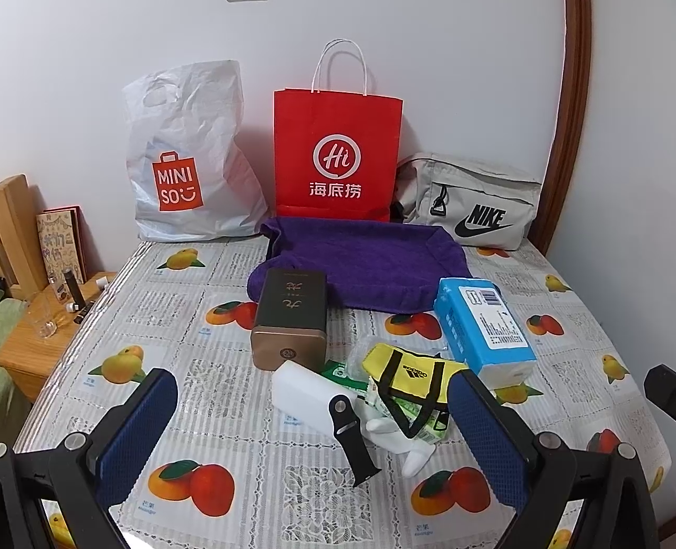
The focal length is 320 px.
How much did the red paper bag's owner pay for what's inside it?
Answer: Can't tell from the photo.
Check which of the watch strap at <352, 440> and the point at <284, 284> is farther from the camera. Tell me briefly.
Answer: It would be the point at <284, 284>.
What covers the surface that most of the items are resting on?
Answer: A fruit-patterned tablecloth.
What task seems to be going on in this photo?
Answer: A robot with two grippers seems about to sort or pick up assorted items.
